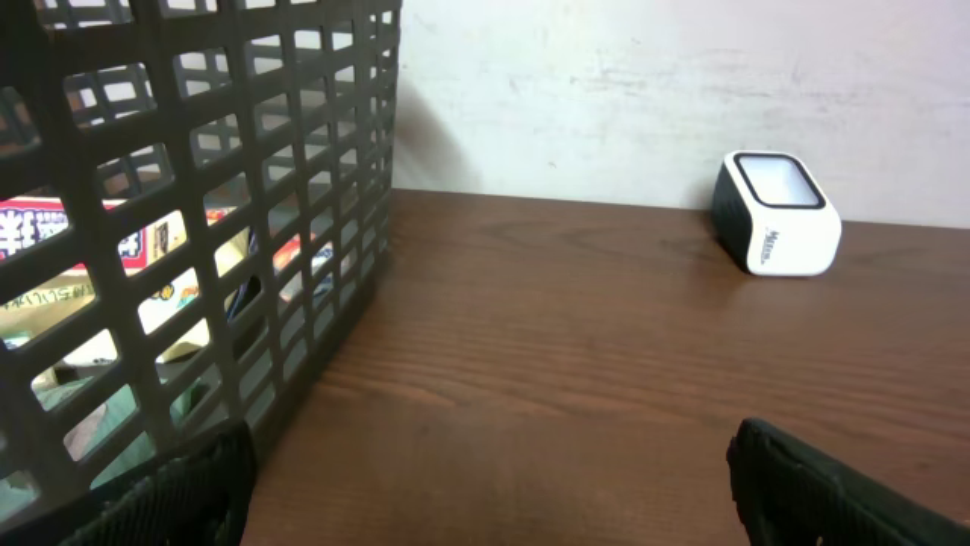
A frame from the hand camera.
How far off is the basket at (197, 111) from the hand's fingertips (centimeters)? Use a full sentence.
Measured at the fingertips, my distance to the basket is 15.2 centimetres.
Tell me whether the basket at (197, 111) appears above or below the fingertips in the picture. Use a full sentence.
In the picture, the basket at (197, 111) is above the fingertips.
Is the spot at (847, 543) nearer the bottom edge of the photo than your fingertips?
Yes.
